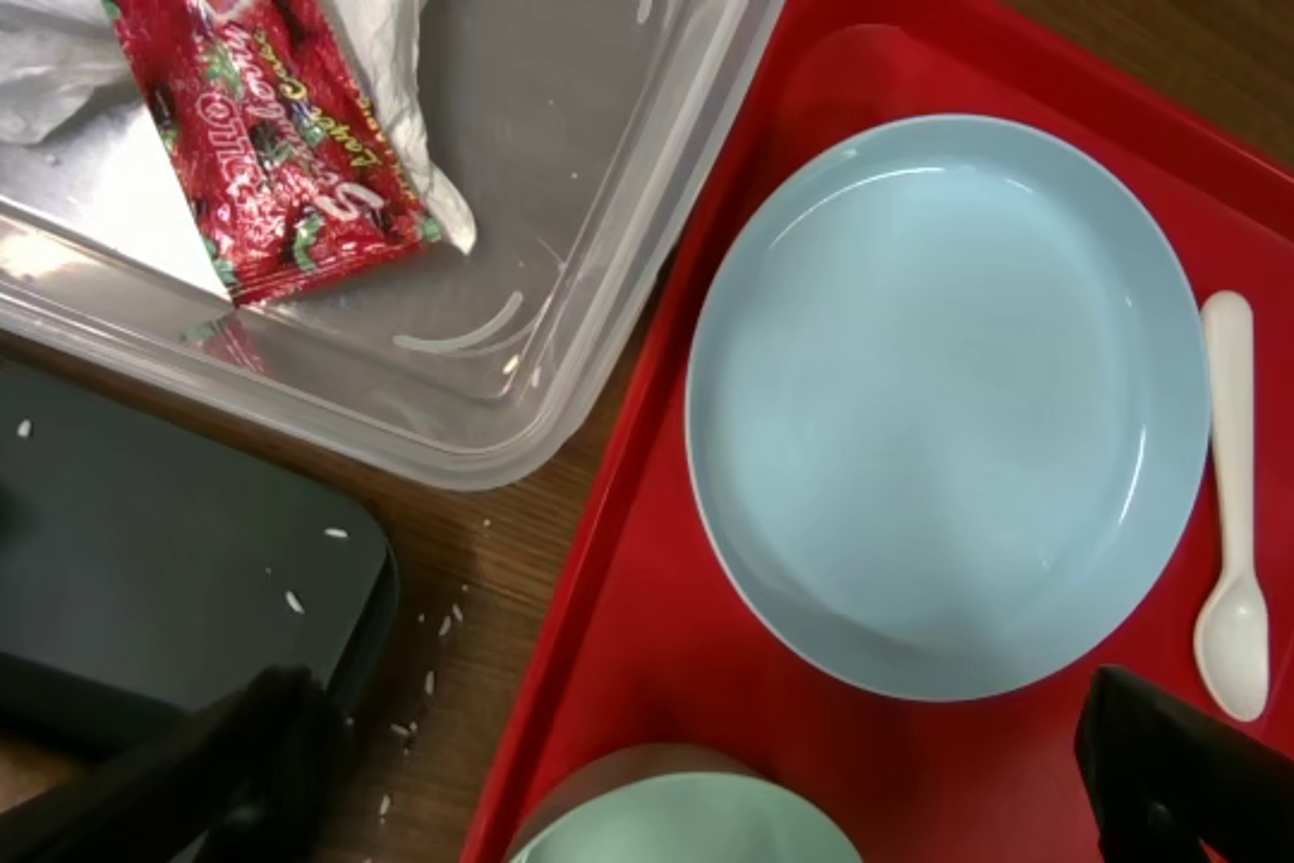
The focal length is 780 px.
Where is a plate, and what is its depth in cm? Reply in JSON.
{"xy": [950, 379], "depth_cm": 26.5}
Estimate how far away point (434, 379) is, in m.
0.23
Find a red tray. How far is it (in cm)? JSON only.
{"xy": [942, 780], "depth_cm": 27.7}
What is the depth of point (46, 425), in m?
0.21
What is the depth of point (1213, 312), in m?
0.28
